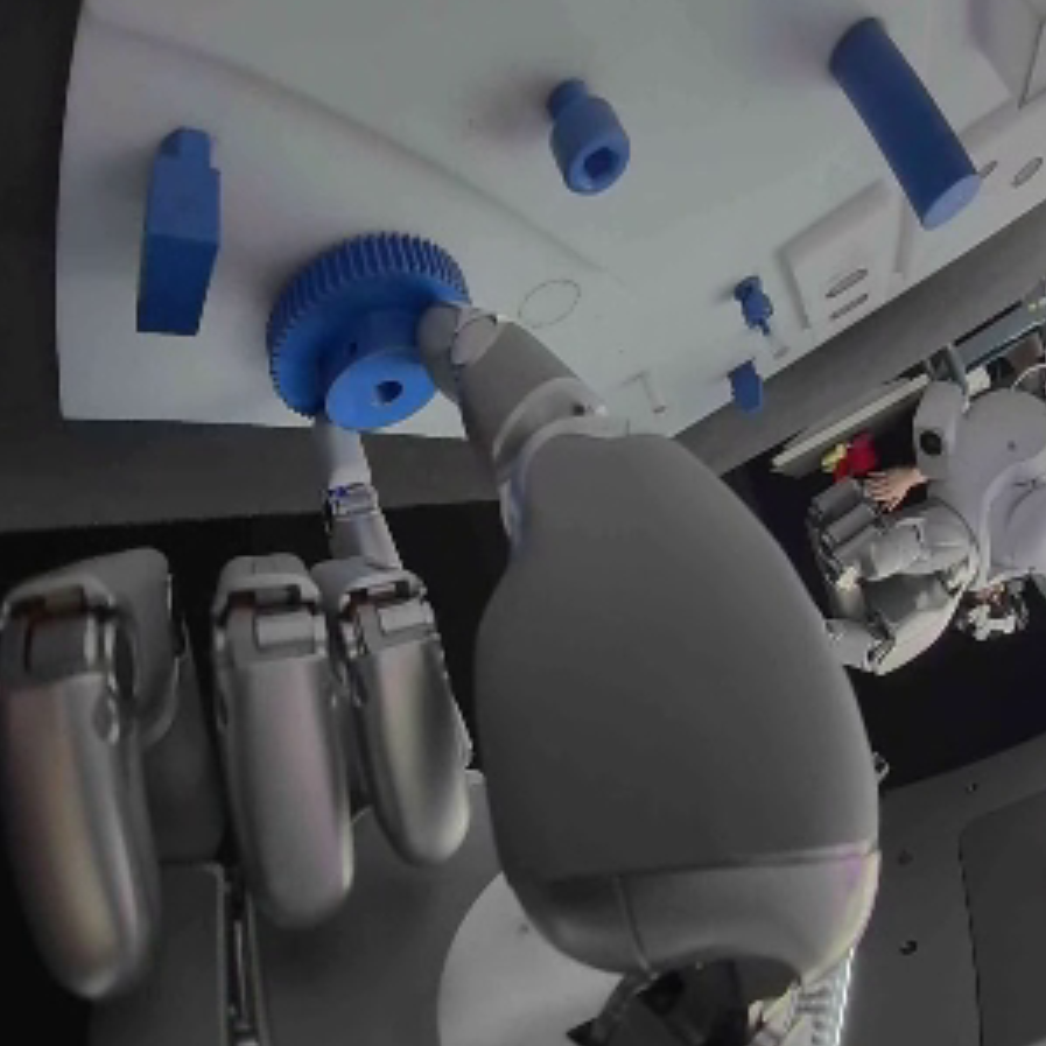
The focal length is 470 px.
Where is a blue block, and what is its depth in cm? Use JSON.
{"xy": [180, 236], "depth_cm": 5.9}
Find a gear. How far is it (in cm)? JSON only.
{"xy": [365, 334], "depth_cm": 11.9}
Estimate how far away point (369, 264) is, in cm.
10.6
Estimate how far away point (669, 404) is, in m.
0.29
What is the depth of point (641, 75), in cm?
7.2
